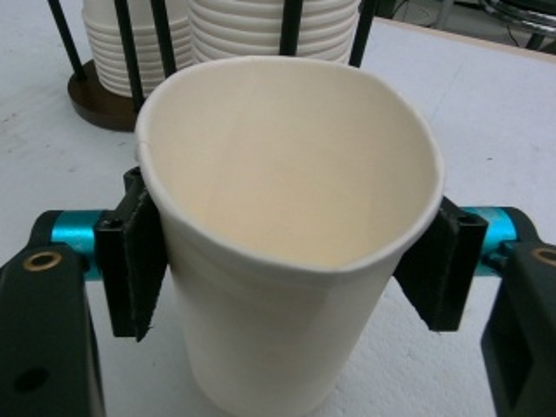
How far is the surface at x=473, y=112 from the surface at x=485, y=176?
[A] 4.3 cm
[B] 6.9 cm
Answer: B
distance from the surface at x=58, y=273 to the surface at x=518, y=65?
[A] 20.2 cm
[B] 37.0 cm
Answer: B
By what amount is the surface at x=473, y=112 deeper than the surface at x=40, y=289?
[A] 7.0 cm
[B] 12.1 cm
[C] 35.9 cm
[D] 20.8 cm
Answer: D
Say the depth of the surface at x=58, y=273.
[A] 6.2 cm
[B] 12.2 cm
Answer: A
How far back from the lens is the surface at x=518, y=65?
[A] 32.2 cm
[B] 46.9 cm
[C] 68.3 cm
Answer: A
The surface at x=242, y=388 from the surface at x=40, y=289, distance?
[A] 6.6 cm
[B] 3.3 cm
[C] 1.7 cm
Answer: A
